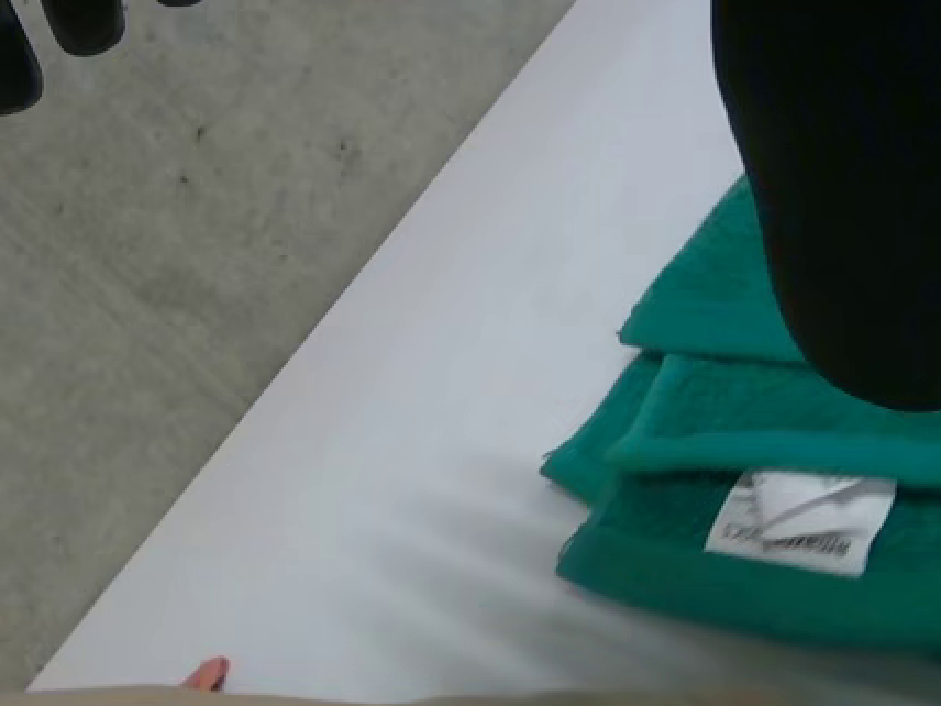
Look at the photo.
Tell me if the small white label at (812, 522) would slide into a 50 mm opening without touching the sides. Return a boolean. True
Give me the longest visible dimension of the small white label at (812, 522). 40 mm
